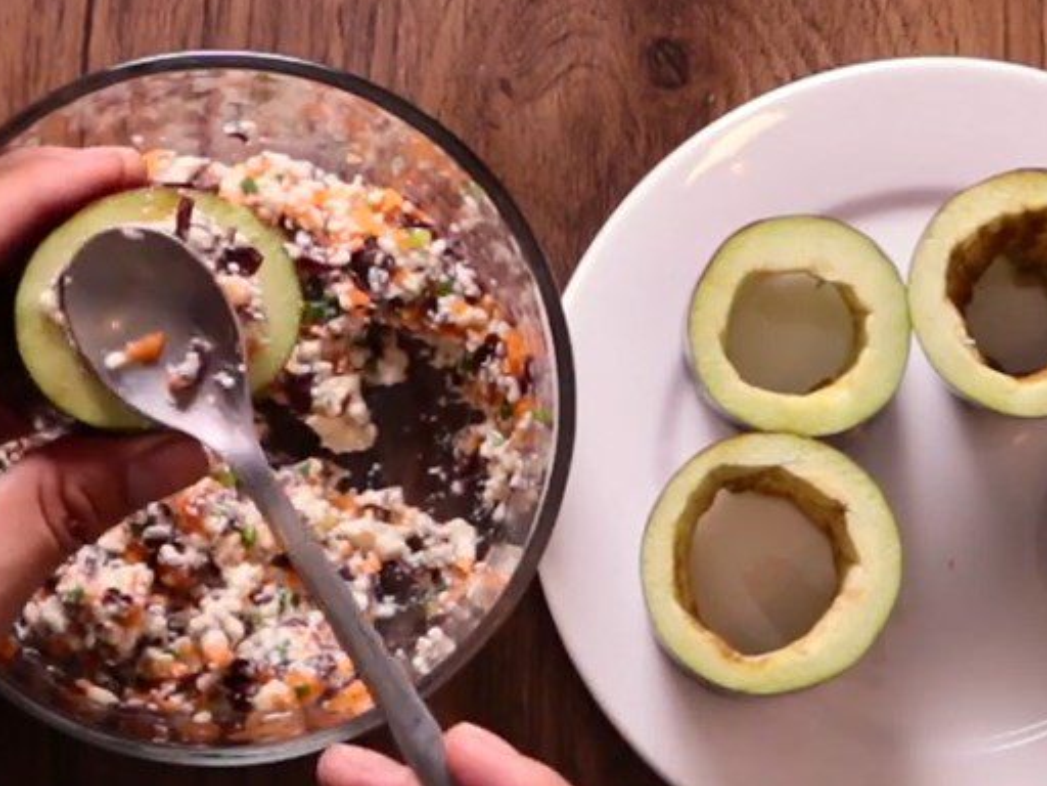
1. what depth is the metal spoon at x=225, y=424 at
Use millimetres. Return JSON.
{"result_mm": 633}
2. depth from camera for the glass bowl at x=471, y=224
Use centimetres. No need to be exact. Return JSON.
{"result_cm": 69}
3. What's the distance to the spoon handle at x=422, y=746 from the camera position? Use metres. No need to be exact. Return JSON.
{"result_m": 0.63}
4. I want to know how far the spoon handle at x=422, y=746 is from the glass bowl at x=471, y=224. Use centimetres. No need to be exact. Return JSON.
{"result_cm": 13}
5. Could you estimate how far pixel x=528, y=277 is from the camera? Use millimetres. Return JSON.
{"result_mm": 674}
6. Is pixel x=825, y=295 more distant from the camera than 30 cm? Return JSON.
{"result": true}
